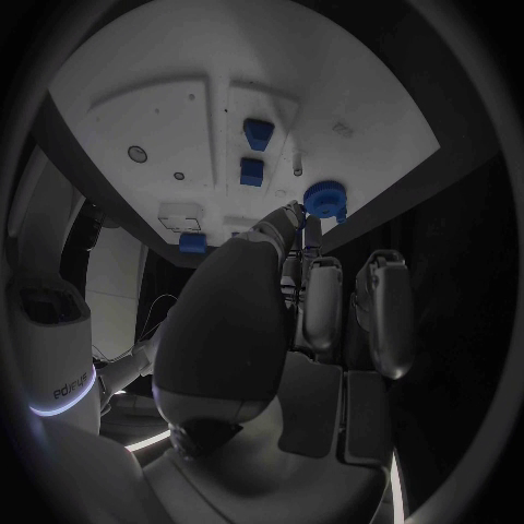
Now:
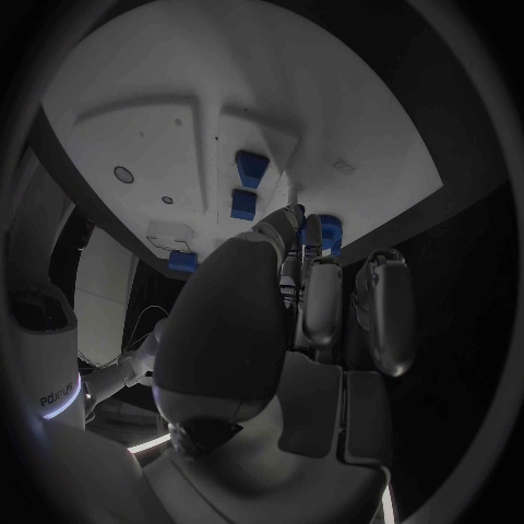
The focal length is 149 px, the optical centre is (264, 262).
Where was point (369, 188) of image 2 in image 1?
[369, 151]
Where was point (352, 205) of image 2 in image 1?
[354, 169]
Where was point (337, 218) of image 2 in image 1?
[341, 184]
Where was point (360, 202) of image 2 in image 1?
[362, 166]
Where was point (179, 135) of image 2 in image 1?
[192, 109]
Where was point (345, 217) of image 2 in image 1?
[348, 183]
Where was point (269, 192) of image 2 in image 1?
[274, 159]
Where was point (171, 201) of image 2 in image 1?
[183, 176]
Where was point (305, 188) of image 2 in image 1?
[308, 153]
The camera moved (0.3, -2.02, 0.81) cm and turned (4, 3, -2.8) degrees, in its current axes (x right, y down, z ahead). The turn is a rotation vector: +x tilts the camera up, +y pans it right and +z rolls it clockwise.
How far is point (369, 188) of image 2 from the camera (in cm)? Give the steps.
In image 1: (369, 151)
Lens distortion: too large to triangulate
Depth by eye ~ 11.9 cm
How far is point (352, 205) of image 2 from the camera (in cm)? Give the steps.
In image 1: (354, 169)
Lens distortion: too large to triangulate
Depth by eye ~ 14.5 cm
